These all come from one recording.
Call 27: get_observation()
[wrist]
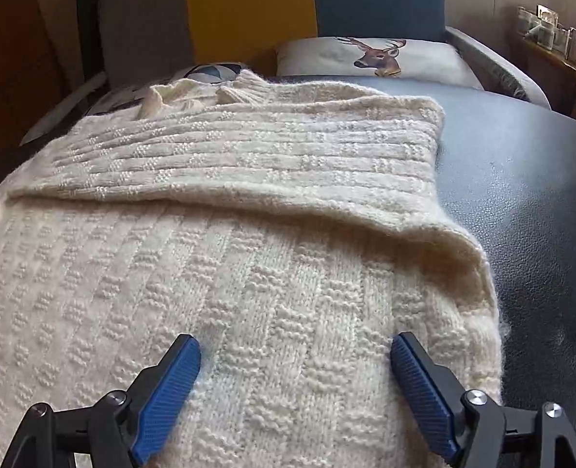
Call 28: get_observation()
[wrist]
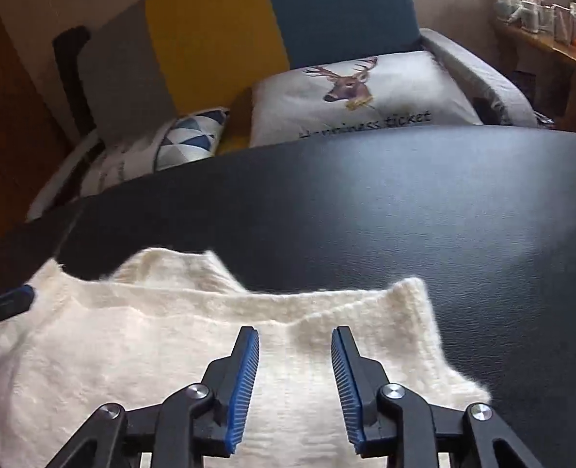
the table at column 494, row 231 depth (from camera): 8.0 inches.
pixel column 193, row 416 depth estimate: 2.7 inches.
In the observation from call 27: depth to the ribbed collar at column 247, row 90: 11.0 inches.
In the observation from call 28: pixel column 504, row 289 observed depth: 6.7 inches.
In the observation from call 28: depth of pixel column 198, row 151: 27.4 inches.
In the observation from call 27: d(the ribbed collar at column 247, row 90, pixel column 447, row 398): 11.8 inches.
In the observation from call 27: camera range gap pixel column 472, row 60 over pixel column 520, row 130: 11.8 inches.
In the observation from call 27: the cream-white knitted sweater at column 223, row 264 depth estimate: 5.7 inches.
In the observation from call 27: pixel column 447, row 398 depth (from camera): 2.7 inches.
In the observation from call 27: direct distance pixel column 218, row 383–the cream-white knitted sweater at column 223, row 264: 2.3 inches.
